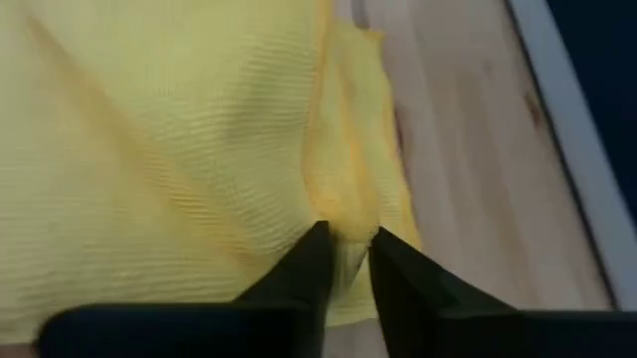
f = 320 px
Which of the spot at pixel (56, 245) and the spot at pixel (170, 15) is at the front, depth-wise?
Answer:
The spot at pixel (56, 245)
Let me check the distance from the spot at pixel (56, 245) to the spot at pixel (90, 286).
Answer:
About 0.6 inches
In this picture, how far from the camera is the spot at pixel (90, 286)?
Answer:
About 3.6 inches
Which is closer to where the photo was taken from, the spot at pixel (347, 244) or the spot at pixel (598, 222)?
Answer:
The spot at pixel (347, 244)
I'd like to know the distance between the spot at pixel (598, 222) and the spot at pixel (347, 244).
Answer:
About 7.0 inches
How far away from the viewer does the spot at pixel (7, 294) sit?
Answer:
About 3.4 inches
